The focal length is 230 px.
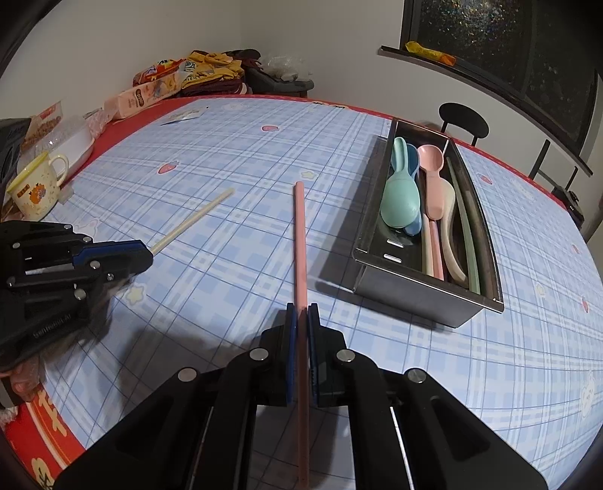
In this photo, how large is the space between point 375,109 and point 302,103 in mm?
800

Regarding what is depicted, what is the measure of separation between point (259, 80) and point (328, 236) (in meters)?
0.922

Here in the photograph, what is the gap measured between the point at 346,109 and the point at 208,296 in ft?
1.451

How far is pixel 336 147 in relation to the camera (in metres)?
0.274

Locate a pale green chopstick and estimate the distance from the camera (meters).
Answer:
[467,226], 0.149 meters

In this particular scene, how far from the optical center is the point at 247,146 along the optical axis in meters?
0.269

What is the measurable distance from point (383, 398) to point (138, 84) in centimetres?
89.7

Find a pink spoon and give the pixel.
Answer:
(432, 158)

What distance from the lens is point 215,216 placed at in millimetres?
182

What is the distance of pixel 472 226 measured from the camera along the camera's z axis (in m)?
0.144

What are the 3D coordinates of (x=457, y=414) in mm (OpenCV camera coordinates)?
(45, 47, 42)

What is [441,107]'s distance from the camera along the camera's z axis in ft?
2.385

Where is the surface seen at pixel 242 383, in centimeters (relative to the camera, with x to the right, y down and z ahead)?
(-1.8, 4.1, 6.2)

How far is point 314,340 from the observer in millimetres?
89

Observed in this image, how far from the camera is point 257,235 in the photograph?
0.561 ft

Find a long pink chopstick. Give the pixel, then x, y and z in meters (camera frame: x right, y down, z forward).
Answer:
[300, 234], at (0.001, -0.012, 0.170)

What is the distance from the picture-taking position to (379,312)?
0.133 metres

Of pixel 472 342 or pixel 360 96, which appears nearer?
pixel 472 342

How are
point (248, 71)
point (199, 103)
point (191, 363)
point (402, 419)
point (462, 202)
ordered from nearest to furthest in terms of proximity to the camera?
point (402, 419) → point (191, 363) → point (462, 202) → point (199, 103) → point (248, 71)

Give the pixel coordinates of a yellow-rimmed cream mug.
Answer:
(36,189)

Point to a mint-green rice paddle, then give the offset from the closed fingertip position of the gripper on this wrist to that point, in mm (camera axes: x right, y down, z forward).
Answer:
(400, 200), offset (81, -78, 45)

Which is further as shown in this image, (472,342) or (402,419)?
(472,342)
